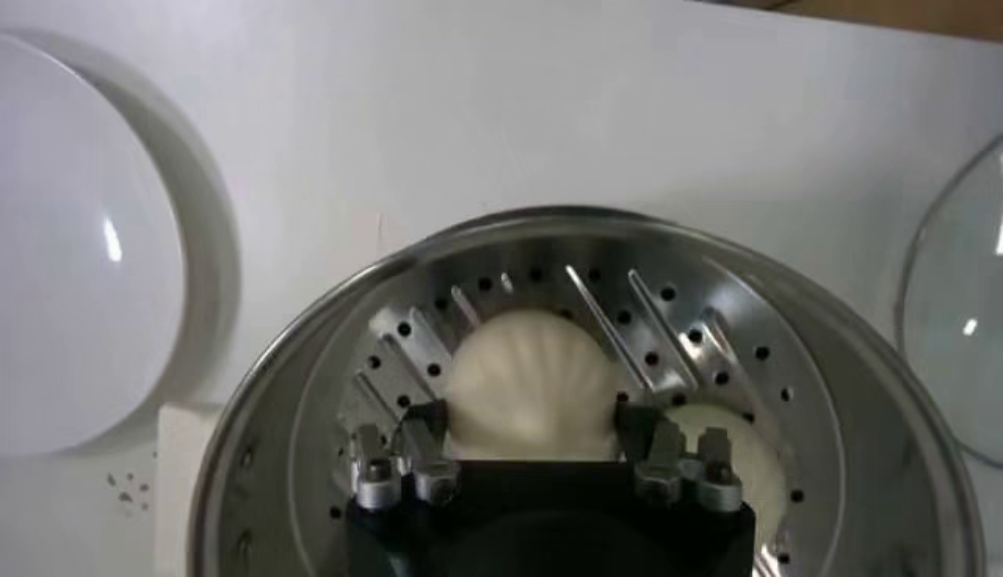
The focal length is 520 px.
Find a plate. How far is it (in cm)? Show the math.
Location: (91, 257)
Edges: (92, 88), (92, 438)
Apparent size = 438 − 88 = 350 px
Real size ≈ 26.6 cm
Distance = focal length × real size ÷ apparent size = 520 × 26.6 ÷ 350 = 39.5 cm
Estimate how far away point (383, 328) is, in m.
0.253
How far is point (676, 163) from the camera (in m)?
0.380
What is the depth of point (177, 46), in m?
0.373
